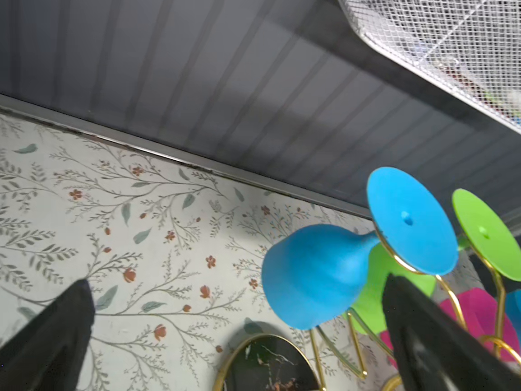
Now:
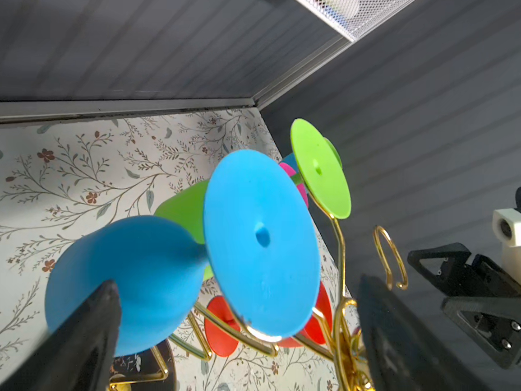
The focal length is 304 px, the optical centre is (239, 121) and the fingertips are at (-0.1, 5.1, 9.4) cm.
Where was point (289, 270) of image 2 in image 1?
[427, 239]
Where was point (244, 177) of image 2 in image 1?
[395, 185]
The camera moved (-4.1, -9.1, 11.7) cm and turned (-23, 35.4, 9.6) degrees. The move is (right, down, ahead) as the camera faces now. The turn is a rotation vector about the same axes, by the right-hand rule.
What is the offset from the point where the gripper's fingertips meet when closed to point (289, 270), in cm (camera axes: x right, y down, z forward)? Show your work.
Same point in image 1: (427, 239)
Lens distortion: small
Corrected for the turn = (427, 239) rotated by (23, -35.4, -9.6) degrees = (219, 89)
Parallax in y = 89 - 270 = -181 px
Pixels from centre = 89 - 121 = -32 px
Depth = (focal length * move down - pixels from centre * move ahead) / parallax = (304 * (-9.1) - (-32) * 11.7) / (-181) = (-2766.4 - (-374.4)) / (-181) = -2392 / (-181) = 13.2 cm
Right of the camera ≈ 2.2 cm
Down from the camera ≈ 6.1 cm
Offset = (right, down, depth) - fingertips = (2.2, 6.1, 13.2) - (-0.1, 5.1, 9.4) = (2.3, 1.0, 3.8) cm
Between the fingers? no
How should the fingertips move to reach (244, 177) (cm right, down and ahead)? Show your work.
Same point in image 1: (395, 185)
Lens distortion: small
Corrected for the turn = (395, 185) rotated by (23, -35.4, -9.6) degrees = (191, 49)
Parallax in y = 49 - 177 = -128 px
Pixels from centre = 49 - 121 = -72 px
Depth = (focal length * move down - pixels from centre * move ahead) / parallax = (304 * (-9.1) - (-72) * 11.7) / (-128) = (-2766.4 - (-842.4)) / (-128) = -1924 / (-128) = 15.0 cm
Right of the camera ≈ 0.3 cm
Down from the camera ≈ 2.6 cm
Offset = (right, down, depth) - fingertips = (0.3, 2.6, 15.0) - (-0.1, 5.1, 9.4) = (0.4, -2.5, 5.6) cm
Between the fingers? no
